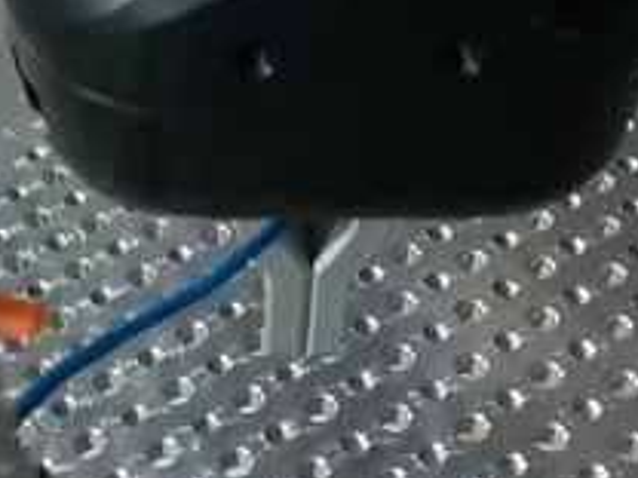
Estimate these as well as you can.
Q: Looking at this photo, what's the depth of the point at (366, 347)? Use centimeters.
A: 26.8 cm
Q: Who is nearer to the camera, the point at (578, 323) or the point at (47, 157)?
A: The point at (578, 323)
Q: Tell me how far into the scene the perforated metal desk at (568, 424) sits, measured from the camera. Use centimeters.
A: 25.4 cm
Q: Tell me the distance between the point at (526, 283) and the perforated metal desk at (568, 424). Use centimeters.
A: 4.9 cm
